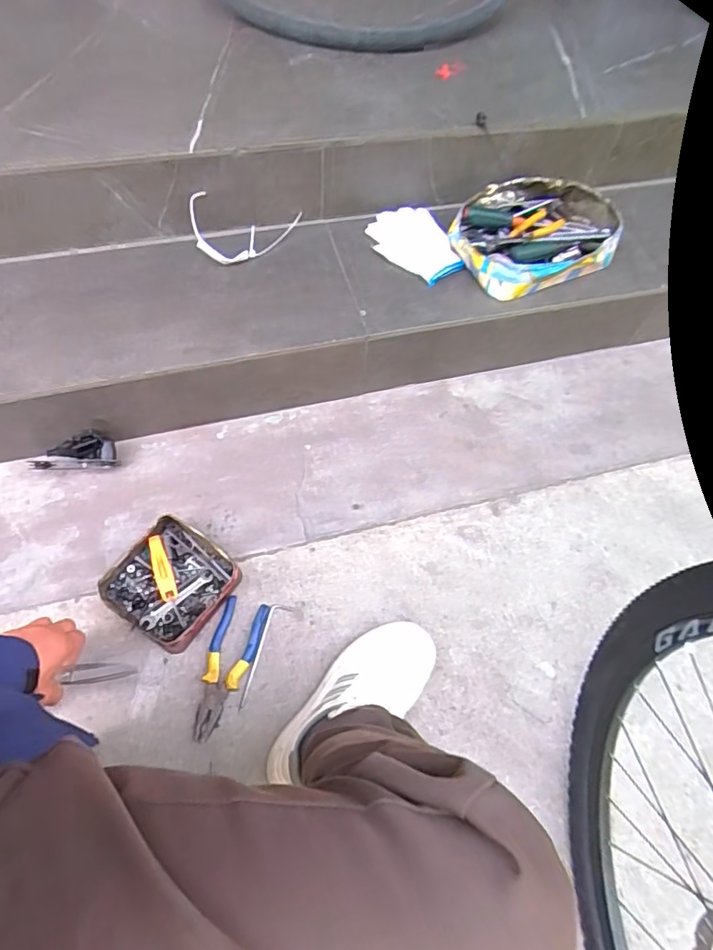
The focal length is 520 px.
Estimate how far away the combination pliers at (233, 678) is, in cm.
75.5
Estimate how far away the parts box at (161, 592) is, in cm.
79.6
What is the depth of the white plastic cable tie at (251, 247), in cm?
92.7
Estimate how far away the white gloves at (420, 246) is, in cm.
95.8
